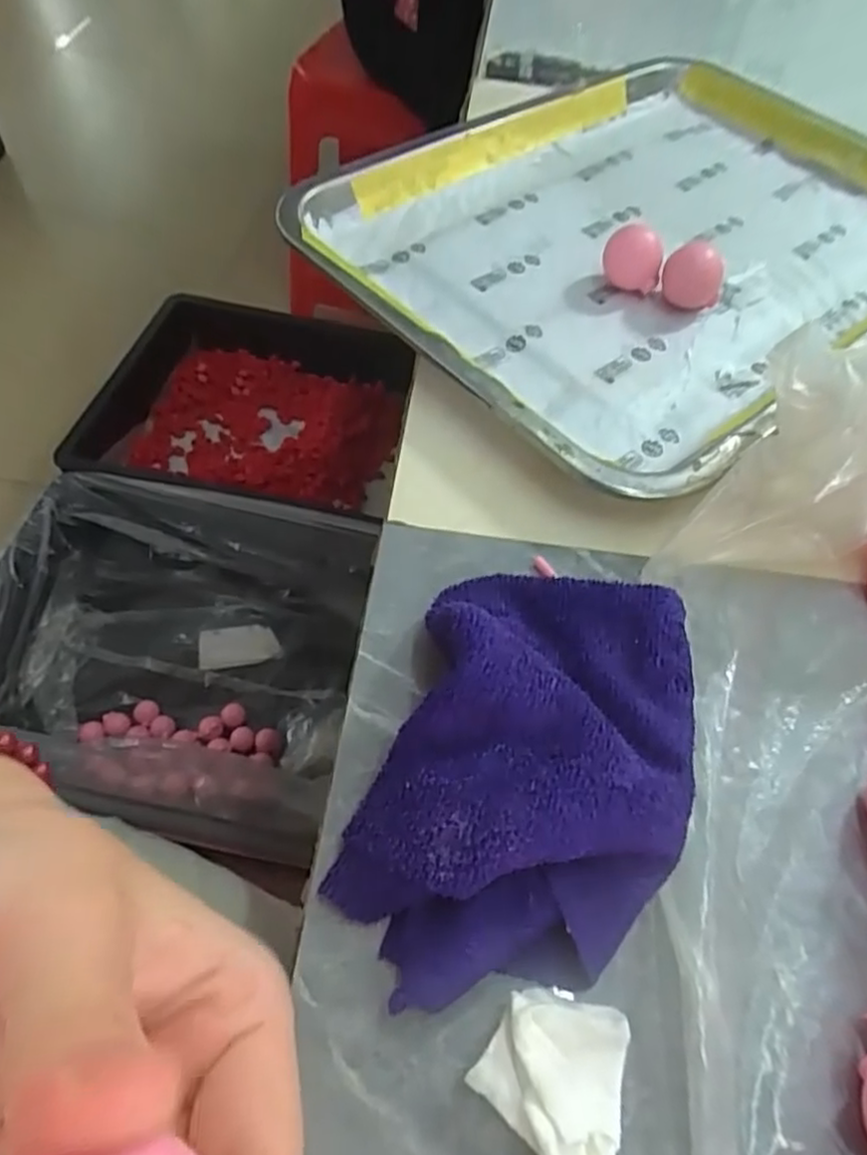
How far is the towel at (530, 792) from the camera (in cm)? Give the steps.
Edges: (603, 581), (436, 1011)
Actual size ≈ 13.5 cm
Apparent size = √((603 - 436)² + (1011 - 581)²) = 461 px
Focal length ≈ 700 px
Depth = focal length × actual size / apparent size = 700 × 13.5 / 461 = 20.5 cm
